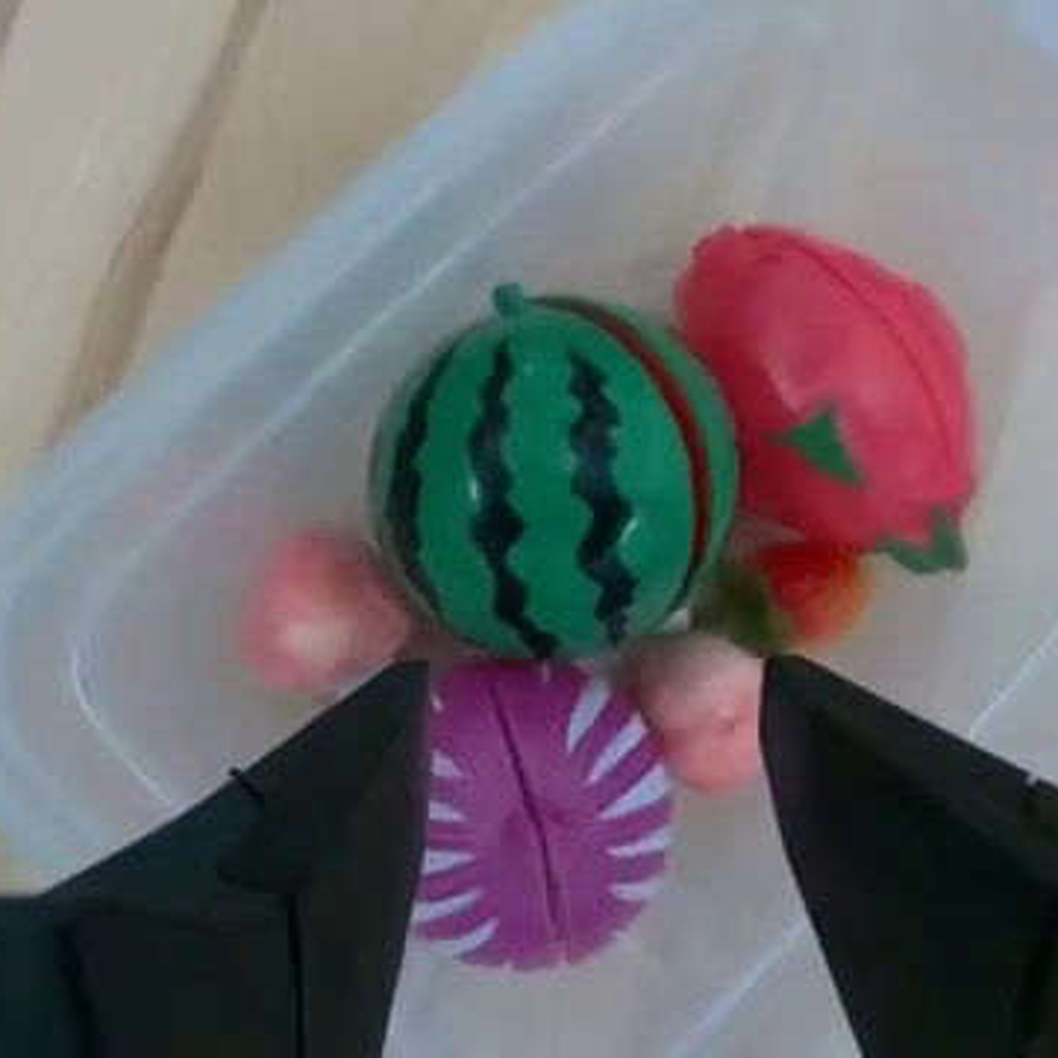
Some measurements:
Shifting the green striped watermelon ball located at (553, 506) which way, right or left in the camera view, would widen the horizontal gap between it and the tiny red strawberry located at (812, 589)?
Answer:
left
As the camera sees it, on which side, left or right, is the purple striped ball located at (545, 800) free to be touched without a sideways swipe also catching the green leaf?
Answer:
left
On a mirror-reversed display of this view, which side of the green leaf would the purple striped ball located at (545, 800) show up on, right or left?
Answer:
right
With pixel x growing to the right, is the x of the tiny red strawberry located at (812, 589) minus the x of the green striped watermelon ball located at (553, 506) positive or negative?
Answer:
positive
